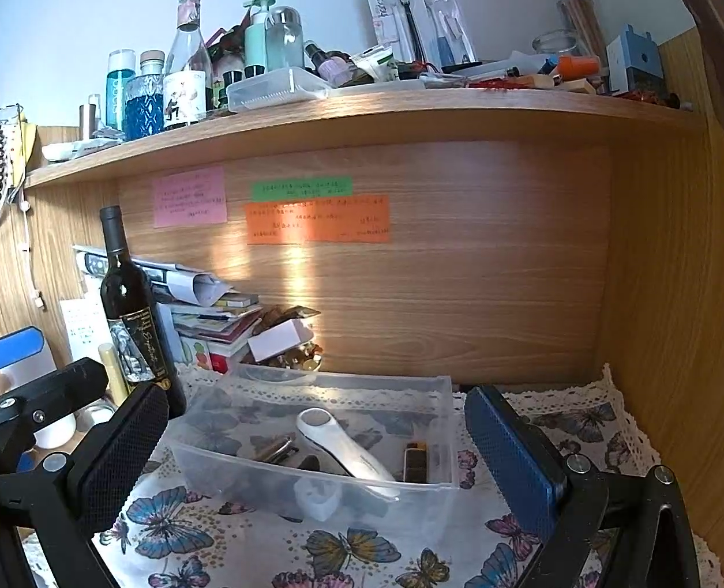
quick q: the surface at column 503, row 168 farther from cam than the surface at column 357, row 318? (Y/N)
N.
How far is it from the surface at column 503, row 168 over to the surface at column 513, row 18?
~228 mm.
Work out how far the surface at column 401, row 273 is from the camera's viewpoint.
~477 mm.
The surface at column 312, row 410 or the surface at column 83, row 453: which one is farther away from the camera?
The surface at column 312, row 410.
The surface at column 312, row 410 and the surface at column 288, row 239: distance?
~238 mm.
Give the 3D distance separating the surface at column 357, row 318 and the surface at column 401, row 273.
~91 mm.
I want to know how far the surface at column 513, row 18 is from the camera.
~348 mm.
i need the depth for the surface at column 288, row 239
~488 mm.
